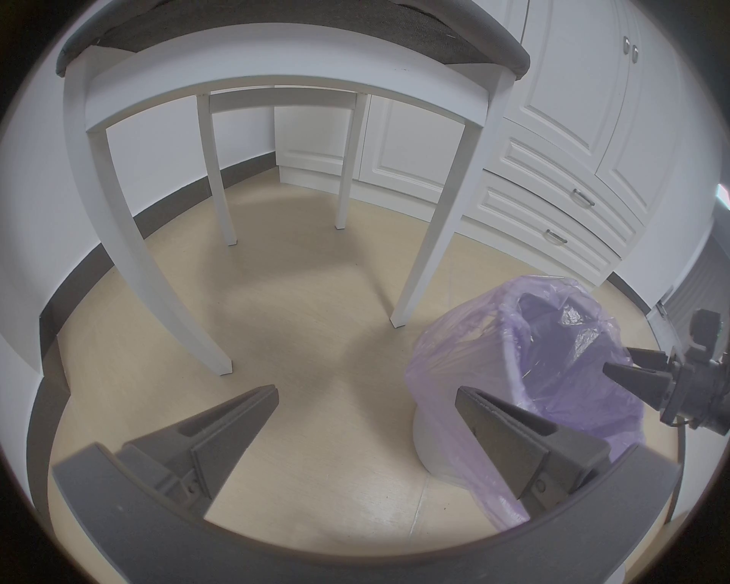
the surface at (254, 176) depth value: 85.3 cm
the surface at (486, 402) range from camera: 7.1 cm
distance to the surface at (484, 281) minus distance to the surface at (256, 370): 25.6 cm
